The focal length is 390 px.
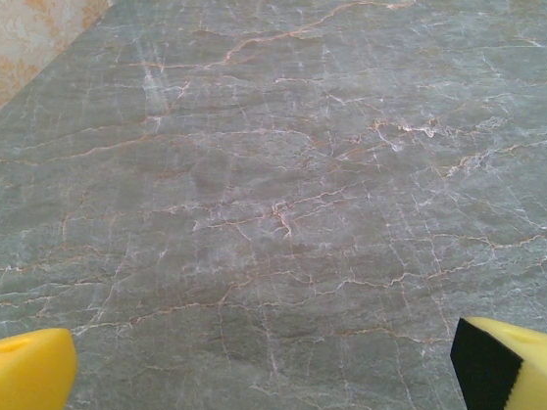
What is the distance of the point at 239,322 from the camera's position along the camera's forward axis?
0.551ft

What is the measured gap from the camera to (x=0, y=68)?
0.321 m

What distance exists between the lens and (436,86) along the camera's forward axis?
0.864ft

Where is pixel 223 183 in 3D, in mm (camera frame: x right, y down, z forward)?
(-29, -12, 218)

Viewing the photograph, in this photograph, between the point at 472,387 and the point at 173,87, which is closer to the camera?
the point at 472,387

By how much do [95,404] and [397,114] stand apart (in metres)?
0.224

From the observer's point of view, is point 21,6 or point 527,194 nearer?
point 527,194

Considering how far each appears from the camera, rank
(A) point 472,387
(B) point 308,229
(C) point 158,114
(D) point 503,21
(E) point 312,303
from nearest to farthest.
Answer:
(A) point 472,387, (E) point 312,303, (B) point 308,229, (C) point 158,114, (D) point 503,21

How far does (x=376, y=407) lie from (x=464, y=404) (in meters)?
0.032

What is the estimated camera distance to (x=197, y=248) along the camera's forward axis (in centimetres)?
19.2

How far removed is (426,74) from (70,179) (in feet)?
0.810

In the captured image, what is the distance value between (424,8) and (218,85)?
0.198 m

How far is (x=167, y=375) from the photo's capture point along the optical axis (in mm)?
155

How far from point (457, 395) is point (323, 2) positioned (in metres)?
0.327

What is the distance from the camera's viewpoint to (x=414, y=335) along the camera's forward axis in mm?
162

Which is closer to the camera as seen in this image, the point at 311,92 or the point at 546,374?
the point at 546,374

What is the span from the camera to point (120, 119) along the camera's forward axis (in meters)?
0.257

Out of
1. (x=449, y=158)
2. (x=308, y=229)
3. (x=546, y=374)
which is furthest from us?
(x=449, y=158)

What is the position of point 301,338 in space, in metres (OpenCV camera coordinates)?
(0.012, 0.056, 0.163)

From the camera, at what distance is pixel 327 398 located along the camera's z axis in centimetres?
14.8

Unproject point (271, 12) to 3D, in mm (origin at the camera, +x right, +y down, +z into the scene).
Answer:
(-2, -173, 341)

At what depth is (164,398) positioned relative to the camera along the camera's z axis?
150 mm

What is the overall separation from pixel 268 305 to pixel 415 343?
6.2 cm
